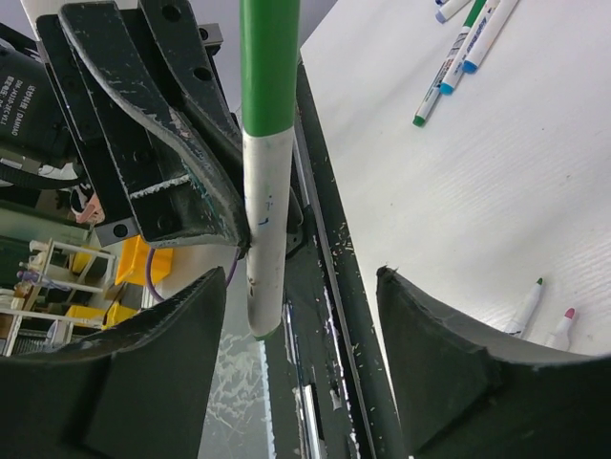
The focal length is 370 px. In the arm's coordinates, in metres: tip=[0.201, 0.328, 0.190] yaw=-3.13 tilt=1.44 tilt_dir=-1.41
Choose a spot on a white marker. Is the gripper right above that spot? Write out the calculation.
White marker: pixel (520, 319)
Where the gripper would land: (300, 272)
Gap right in the picture ≈ 0.020 m
Gap up in the picture ≈ 0.006 m (measured parallel to the ground, though from here the point appears below the landing spot)
Picture right, in the arm's axes = (cos(yaw), sin(yaw)) = (cos(-3.13), sin(-3.13)) = (-1.000, -0.012)
Picture up, in the arm's axes = (-sin(yaw), cos(yaw)) = (0.012, -1.000)
Move = gap right · picture right + gap up · picture up = 0.020 · (-1.000, -0.012) + 0.006 · (0.012, -1.000) = (-0.020, -0.006) m
New position = tip + move = (0.201, 0.328) + (-0.020, -0.006) = (0.181, 0.322) m
Length of the move = √((-0.020)² + (-0.006)²) = 0.021 m
Lined up (within 0.02 m)? 0.021 ≥ 0.02, so no
